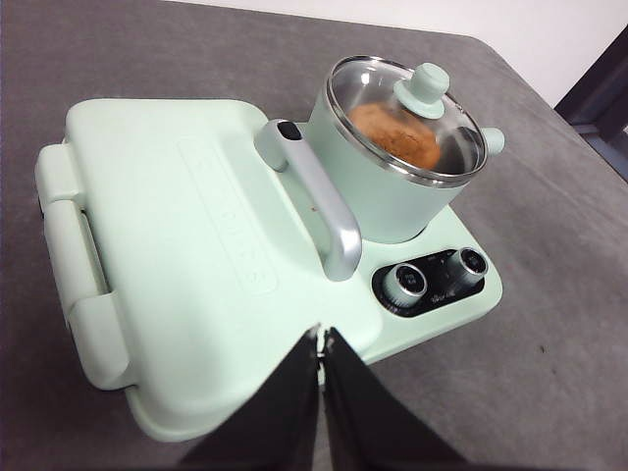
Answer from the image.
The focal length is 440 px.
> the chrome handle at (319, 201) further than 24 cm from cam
Yes
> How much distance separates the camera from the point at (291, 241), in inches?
Roughly 13.0 in
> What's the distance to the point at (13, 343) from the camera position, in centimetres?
Roughly 30.1 cm
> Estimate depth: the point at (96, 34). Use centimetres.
Roughly 52.6 cm
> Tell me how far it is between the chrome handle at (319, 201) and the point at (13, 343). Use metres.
Roughly 0.228 m
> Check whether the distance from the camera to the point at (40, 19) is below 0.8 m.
Yes
